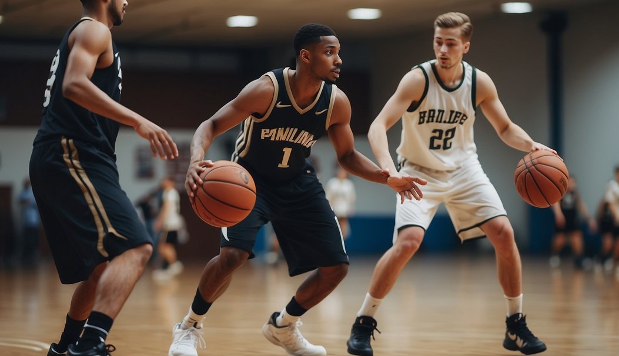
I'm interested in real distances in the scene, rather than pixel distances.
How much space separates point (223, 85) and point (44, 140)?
62.9 ft

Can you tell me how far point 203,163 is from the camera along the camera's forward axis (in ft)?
14.7

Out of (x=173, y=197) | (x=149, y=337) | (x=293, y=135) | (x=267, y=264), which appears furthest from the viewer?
(x=267, y=264)

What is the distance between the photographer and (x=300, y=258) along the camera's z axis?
16.7 ft

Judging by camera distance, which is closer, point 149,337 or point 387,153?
point 387,153

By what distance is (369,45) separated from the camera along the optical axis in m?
23.4

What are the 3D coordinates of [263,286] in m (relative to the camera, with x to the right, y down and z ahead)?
(-0.60, 1.42, 11.83)

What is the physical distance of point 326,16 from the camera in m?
19.5

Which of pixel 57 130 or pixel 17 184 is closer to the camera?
pixel 57 130

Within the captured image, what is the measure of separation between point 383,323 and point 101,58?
12.3ft

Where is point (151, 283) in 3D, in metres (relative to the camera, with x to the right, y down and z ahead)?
(-2.23, 1.49, 12.71)

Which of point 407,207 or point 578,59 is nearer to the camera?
point 407,207

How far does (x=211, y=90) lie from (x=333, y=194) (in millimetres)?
6020

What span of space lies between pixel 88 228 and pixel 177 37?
18863 millimetres

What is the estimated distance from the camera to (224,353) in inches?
210

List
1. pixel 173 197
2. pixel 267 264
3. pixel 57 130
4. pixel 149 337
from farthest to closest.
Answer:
pixel 267 264 > pixel 173 197 > pixel 149 337 > pixel 57 130

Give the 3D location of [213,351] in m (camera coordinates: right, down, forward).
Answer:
(-0.58, 1.05, 5.44)

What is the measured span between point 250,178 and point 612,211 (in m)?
11.3

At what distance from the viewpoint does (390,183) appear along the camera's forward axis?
4.83 meters

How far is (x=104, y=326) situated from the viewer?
3.95 m

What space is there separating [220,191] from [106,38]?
0.90 m

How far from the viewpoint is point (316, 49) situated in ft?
15.8

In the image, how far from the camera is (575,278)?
1277 cm
